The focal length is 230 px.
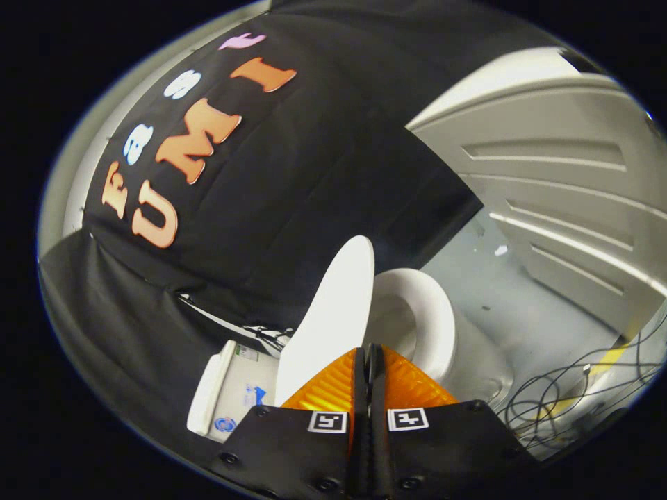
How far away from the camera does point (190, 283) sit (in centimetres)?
121.8

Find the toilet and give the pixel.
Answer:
(427,326)

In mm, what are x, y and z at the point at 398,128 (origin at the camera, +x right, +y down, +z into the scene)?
(277, -661, 893)

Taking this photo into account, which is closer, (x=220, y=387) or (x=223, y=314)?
(x=220, y=387)

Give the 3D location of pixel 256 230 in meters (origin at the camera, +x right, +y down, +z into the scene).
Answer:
(-0.379, -0.108, 1.074)

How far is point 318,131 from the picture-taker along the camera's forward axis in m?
0.88

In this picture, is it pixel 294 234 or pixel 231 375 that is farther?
pixel 294 234

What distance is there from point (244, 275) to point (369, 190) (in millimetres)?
825

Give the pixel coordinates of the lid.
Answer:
(333, 312)

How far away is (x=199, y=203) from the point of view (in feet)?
3.19

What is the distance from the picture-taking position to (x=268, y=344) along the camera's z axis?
51.70 inches

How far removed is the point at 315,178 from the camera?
38.65 inches

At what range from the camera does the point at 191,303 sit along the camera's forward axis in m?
1.21

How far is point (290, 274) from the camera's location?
1.22m

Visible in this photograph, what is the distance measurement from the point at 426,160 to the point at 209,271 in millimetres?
1317

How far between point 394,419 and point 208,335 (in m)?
1.36

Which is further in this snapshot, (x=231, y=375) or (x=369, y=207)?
(x=369, y=207)

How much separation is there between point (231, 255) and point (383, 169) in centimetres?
90.3

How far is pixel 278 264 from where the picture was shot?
117.7cm

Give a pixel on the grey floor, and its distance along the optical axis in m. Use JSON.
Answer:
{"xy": [528, 306], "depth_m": 0.312}
